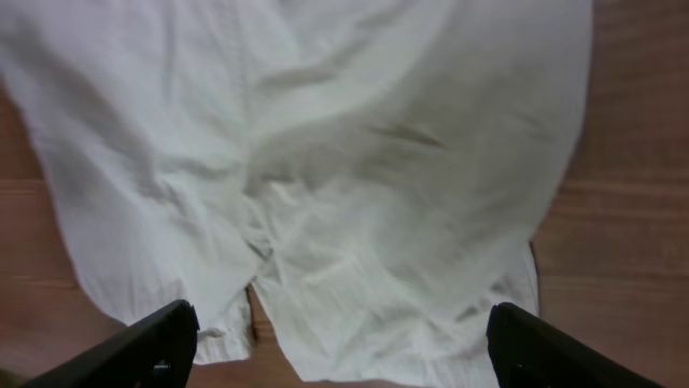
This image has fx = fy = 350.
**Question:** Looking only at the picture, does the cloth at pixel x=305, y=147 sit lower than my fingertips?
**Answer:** no

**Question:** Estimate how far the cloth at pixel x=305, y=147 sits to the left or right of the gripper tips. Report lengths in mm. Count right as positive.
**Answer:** -32

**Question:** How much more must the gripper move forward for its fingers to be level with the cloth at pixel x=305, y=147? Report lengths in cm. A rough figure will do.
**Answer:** 21

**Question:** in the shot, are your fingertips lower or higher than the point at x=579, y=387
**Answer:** higher

